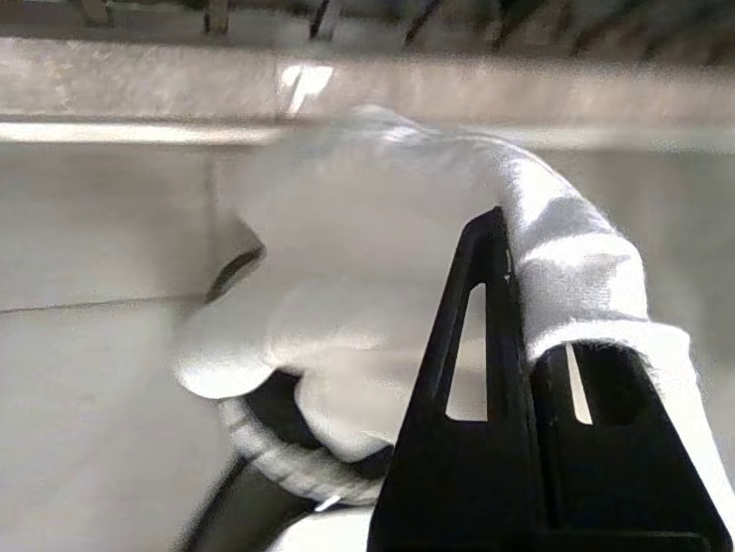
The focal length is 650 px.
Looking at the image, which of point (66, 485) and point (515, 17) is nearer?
point (515, 17)

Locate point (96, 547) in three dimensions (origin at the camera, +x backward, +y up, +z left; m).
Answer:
(-1.134, -0.444, 0.438)

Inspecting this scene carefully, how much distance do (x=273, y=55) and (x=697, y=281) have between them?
3.330 feet

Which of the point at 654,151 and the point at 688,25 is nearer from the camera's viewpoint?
the point at 688,25

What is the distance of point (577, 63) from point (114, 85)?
0.648 meters

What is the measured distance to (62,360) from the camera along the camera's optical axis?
110.3 cm

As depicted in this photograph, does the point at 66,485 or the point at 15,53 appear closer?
the point at 15,53

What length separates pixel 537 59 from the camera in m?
0.943

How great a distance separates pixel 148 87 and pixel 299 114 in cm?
19.0

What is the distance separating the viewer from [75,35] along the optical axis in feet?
2.706

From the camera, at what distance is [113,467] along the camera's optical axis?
1132 millimetres

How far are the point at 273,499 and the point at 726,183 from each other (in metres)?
1.146

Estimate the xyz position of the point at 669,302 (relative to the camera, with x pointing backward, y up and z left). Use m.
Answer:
(-1.330, -0.058, -0.653)

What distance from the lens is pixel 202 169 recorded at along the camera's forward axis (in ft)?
3.706

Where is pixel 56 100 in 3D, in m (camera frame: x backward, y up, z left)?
(-0.840, 0.215, 0.378)

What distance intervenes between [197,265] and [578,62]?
708mm

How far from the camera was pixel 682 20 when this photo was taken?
0.828m

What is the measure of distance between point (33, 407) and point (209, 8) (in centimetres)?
69.1

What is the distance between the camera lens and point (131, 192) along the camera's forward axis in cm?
110.7

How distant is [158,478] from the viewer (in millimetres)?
1153

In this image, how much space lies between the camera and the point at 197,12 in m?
0.823
